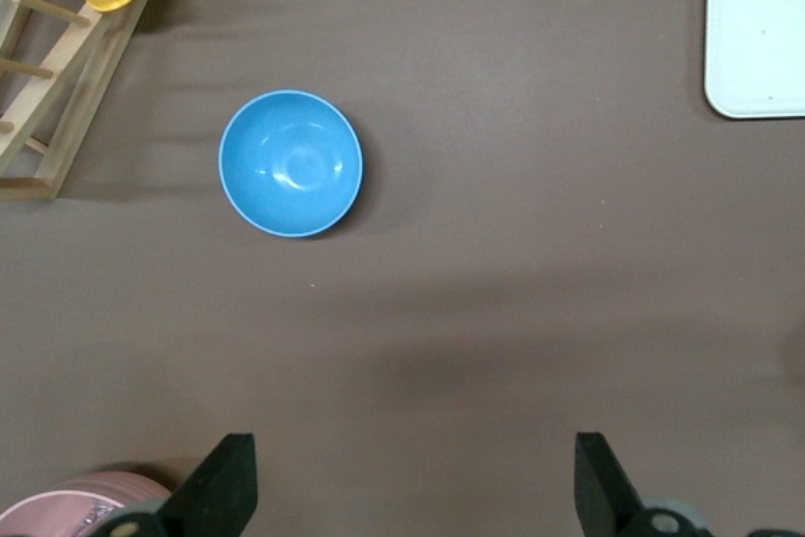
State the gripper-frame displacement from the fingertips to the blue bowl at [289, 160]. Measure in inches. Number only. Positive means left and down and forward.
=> +5.9, -4.2, +15.0
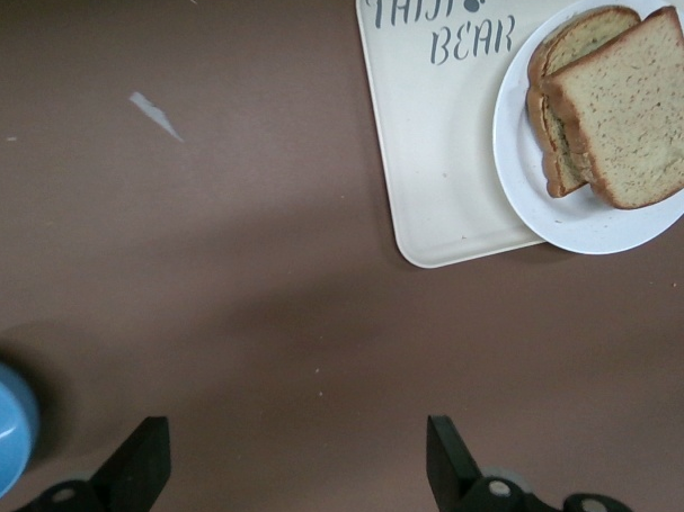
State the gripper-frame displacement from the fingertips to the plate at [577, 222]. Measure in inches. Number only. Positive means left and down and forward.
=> -9.7, -3.0, +10.0
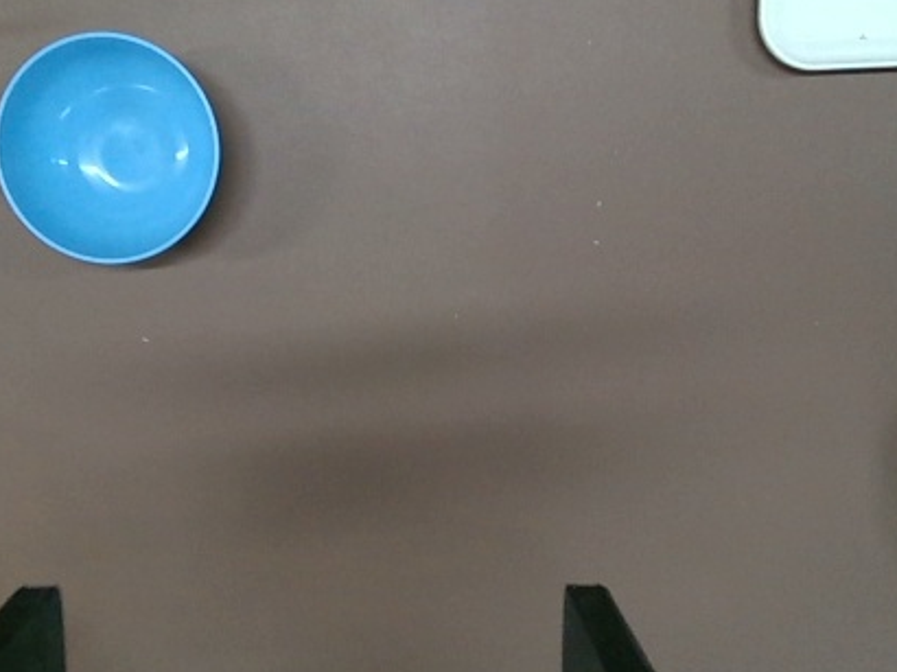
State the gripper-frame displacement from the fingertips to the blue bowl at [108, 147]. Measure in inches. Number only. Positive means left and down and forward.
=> +6.1, -4.5, +15.0
